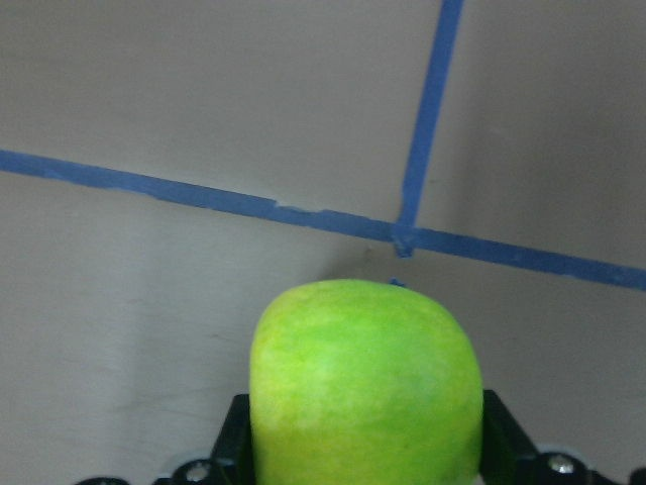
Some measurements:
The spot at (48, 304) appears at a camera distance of 8.9 in.
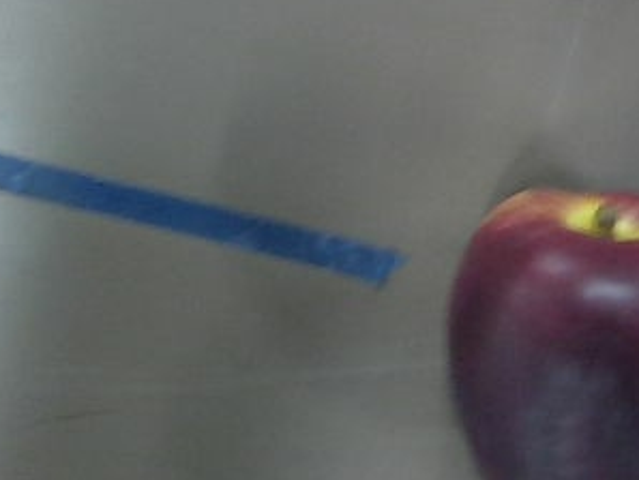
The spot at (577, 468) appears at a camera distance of 8.9 in.
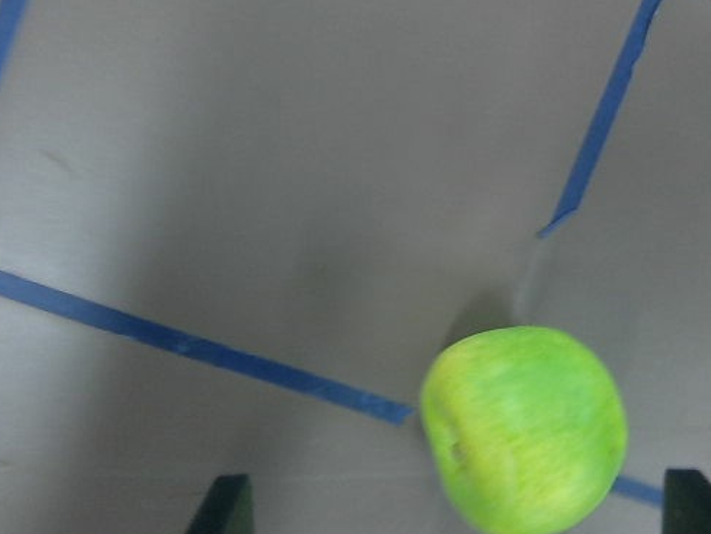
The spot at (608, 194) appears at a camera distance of 12.0 in.
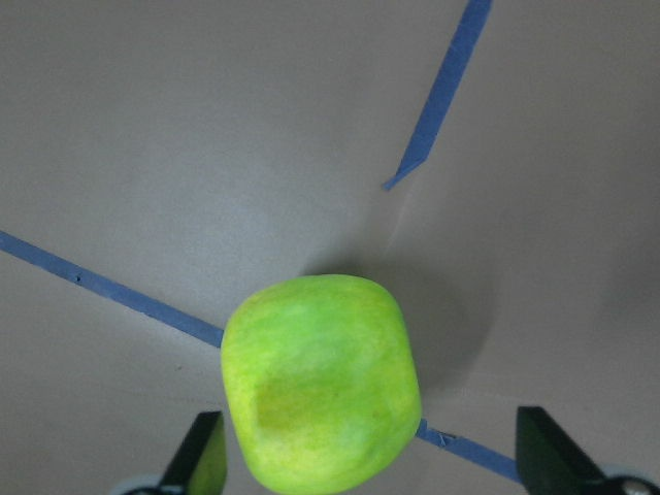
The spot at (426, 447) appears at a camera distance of 9.0 in.
